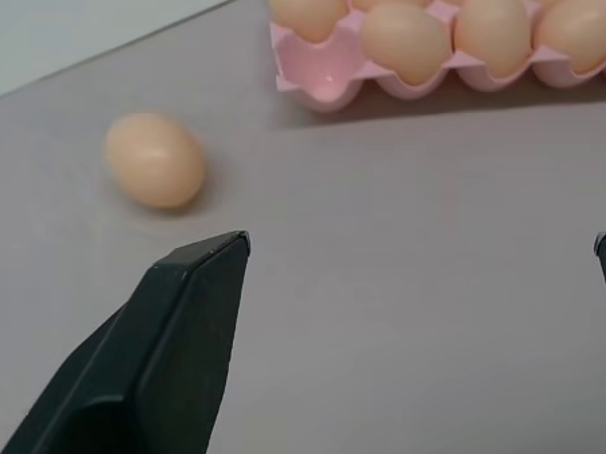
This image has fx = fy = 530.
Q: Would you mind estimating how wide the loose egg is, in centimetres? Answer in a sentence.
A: The loose egg measures 4.5 centimetres across.
